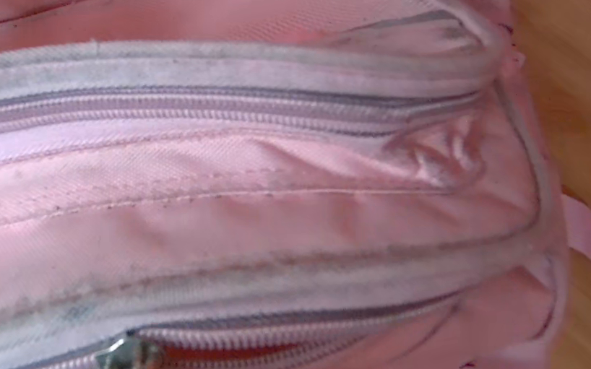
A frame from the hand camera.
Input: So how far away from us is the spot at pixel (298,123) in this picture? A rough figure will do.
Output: About 14 cm
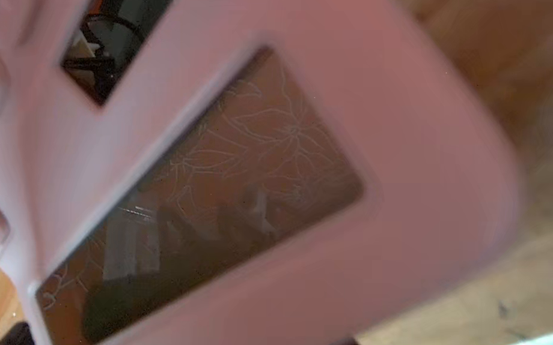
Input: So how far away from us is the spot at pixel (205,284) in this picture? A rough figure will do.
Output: About 6 cm
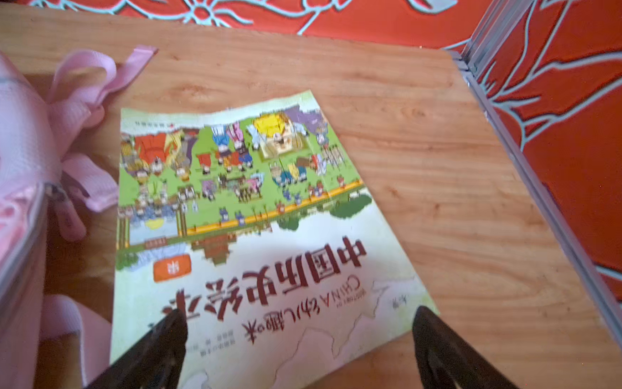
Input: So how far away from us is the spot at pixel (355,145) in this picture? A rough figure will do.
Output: About 25 cm
